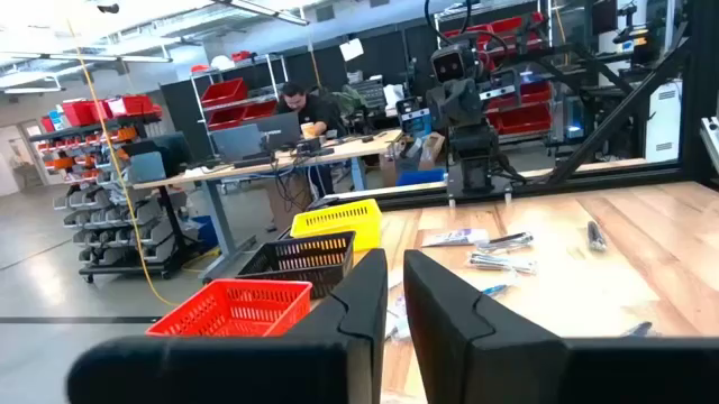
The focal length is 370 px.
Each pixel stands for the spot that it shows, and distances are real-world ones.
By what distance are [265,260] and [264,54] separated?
4.410 meters

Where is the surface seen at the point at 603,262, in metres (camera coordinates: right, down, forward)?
(0.298, 0.070, 0.445)

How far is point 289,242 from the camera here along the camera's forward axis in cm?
57.5

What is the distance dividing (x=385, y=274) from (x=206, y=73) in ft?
16.215

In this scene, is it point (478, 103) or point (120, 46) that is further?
point (120, 46)

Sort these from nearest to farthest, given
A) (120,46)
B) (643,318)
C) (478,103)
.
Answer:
(643,318) → (478,103) → (120,46)

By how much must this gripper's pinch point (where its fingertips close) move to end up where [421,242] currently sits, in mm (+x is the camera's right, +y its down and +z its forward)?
(87, 42, 488)

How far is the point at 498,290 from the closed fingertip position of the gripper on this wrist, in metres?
0.356

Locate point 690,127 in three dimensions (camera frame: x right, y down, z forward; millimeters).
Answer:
(550, -131, 604)

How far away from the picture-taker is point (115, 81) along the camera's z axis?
448.3 centimetres

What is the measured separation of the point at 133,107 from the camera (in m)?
2.601

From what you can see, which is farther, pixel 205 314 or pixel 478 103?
pixel 478 103

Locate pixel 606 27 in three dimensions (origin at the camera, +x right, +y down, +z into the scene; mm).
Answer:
(2012, -1473, 2973)

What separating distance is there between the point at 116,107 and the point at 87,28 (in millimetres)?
2389

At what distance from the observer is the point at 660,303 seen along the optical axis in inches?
14.04

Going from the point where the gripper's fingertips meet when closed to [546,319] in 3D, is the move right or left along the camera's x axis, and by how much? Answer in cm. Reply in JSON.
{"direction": "right", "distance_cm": 17.8}

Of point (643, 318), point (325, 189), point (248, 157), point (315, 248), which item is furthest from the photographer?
point (325, 189)

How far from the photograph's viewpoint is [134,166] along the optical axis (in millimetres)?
2434

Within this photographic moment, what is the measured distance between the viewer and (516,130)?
4.465 meters

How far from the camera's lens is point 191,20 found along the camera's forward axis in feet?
14.152

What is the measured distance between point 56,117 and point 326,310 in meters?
3.551

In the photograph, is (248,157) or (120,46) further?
(120,46)

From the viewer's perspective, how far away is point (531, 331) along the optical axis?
0.059 m

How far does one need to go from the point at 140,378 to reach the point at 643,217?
66.2 cm

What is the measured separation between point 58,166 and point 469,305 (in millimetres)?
3611

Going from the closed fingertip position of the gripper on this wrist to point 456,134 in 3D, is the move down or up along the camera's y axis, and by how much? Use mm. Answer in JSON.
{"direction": "up", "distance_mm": 155}

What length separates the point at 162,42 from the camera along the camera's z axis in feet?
14.371
